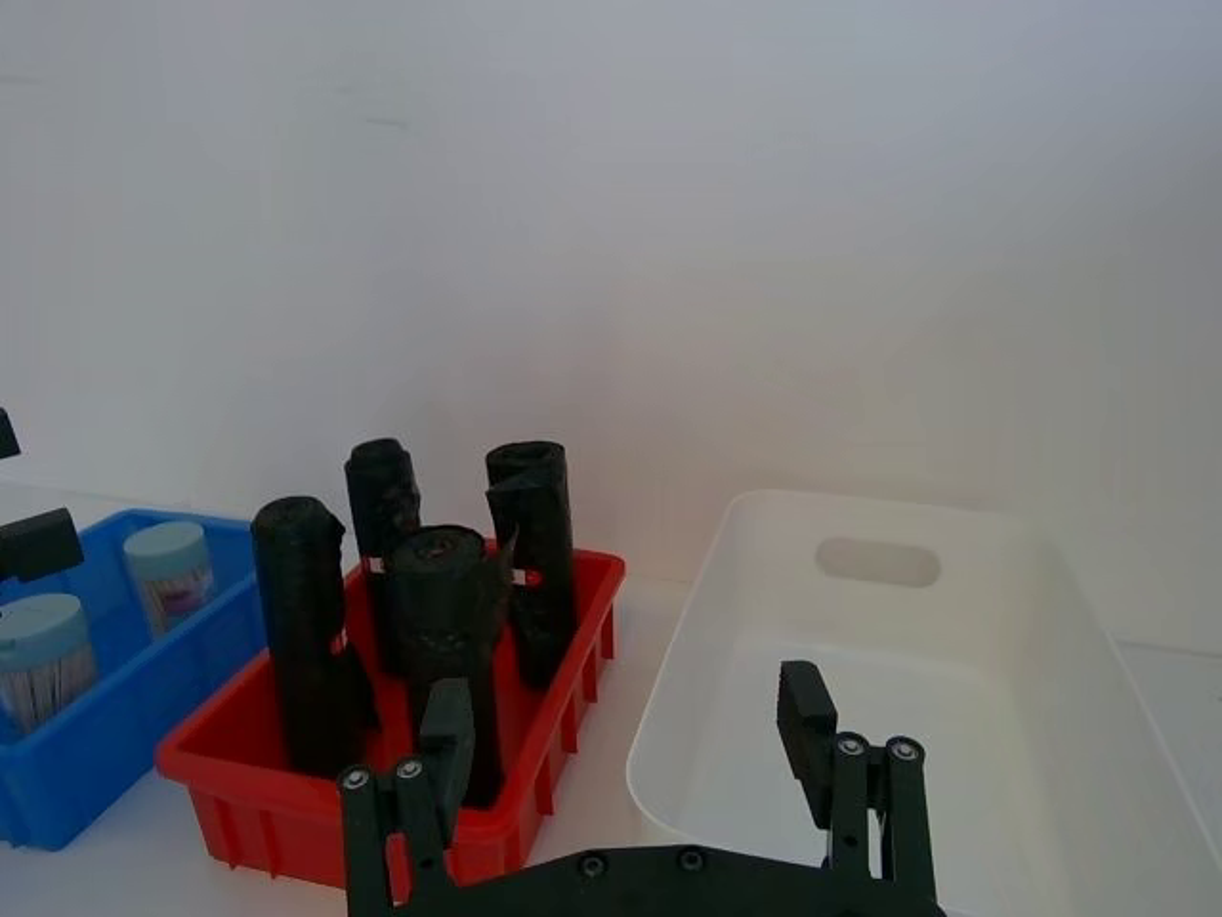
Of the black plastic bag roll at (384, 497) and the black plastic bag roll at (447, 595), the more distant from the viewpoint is the black plastic bag roll at (384, 497).
